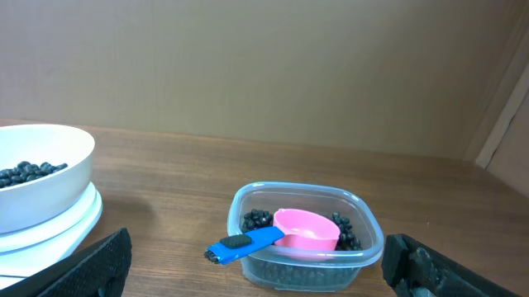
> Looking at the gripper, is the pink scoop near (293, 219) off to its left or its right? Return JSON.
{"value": "right"}
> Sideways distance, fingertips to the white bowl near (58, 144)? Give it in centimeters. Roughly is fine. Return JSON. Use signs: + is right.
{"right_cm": -28}
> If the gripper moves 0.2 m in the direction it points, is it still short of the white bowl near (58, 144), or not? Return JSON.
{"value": true}
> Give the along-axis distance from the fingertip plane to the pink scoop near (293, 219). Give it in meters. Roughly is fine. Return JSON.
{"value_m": 0.19}
